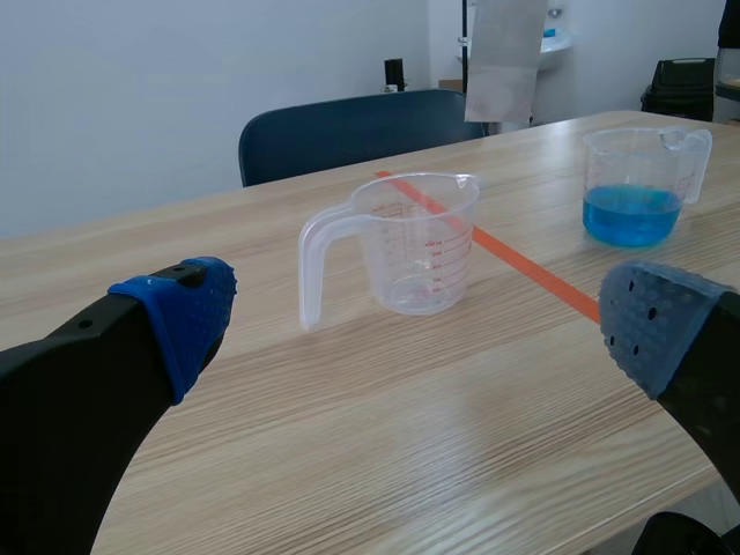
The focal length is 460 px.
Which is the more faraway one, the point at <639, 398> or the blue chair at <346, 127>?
The blue chair at <346, 127>, it's more distant.
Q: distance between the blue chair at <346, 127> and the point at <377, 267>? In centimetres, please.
It's about 54.1 centimeters.
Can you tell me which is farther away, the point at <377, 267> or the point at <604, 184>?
The point at <604, 184>, it's more distant.
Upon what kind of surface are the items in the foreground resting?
They are resting on a table with a light wood-grain surface.
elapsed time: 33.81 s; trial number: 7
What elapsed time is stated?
The stated elapsed time is 33.81 s.
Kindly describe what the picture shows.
The picture shows a robotic gripper with blue-covered fingertips before an empty clear measuring jug on a wooden table, with an orange-red strip across the table and a second jug containing blue liquid beyond it.
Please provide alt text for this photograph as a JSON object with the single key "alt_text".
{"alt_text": "Two clear plastic measuring jugs on a wooden table, one empty and one holding blue liquid, viewed between blue-tipped gripper fingers."}
